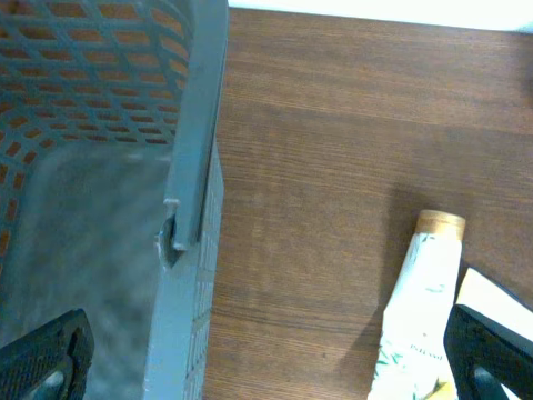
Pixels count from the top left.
is the grey basket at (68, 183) more right than the gripper fingers
Return a boolean.
Answer:
False
Tell me how much farther the gripper must advance to line up with the gold cap.
Answer:
26.7 cm forward.
which way to nudge the arm for the gold cap, left or right
Answer:
right
If the hand keeps moving straight where it points, how far until the fingertips are level with the grey basket?
Answer:
Around 31.1 cm forward.
